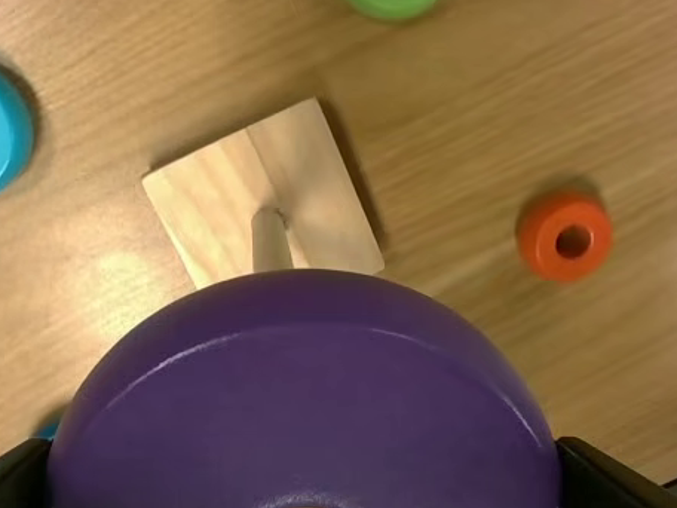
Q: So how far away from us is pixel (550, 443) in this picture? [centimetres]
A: 7.8 centimetres.
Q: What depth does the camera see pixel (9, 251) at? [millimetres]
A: 263 millimetres.
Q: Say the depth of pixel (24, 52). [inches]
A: 9.5 inches.
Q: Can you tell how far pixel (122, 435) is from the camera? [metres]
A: 0.070 metres.
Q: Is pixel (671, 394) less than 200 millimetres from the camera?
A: Nope.
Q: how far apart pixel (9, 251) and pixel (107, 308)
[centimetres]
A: 5.2 centimetres.
